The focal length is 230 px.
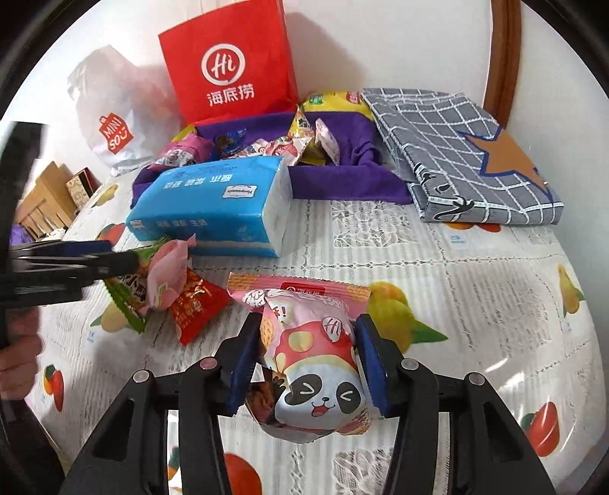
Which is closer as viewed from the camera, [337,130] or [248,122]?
[337,130]

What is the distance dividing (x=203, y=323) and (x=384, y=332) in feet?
0.434

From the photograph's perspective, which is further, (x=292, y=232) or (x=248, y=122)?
(x=248, y=122)

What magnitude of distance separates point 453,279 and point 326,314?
0.134 meters

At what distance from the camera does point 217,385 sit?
0.220ft

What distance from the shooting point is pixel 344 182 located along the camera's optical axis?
0.227 m

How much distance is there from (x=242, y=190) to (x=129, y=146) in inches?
16.51

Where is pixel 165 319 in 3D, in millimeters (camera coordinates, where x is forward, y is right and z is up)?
(170, -124, -52)

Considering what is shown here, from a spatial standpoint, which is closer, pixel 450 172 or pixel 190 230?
pixel 190 230

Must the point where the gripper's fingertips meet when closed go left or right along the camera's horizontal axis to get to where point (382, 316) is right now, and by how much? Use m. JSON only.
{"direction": "right", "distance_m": 0.051}

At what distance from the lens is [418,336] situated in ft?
0.479

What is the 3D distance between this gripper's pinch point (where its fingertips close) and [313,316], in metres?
0.034

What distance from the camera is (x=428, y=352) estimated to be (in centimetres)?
13.7

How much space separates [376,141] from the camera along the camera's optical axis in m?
0.313

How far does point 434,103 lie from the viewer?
32.4cm

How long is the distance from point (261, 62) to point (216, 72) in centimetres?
8.7

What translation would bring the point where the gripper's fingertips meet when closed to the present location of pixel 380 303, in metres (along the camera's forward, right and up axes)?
(0.037, 0.051, 0.004)

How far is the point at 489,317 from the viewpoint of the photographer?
0.143m

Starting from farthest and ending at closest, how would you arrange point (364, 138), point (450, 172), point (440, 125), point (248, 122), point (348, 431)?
point (248, 122) → point (440, 125) → point (364, 138) → point (450, 172) → point (348, 431)

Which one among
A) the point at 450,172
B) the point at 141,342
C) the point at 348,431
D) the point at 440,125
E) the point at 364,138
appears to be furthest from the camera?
the point at 440,125

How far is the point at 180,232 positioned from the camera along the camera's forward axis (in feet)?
0.593

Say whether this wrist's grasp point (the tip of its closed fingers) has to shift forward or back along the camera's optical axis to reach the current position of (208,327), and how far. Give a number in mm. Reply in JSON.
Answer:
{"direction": "forward", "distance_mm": 34}

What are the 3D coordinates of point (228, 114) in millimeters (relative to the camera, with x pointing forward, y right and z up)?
(363, -154, 274)

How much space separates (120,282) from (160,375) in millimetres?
83

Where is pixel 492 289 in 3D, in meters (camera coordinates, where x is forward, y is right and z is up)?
(0.158, 0.160, -0.027)

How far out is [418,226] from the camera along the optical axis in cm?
21.1

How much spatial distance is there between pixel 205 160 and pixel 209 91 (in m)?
0.184
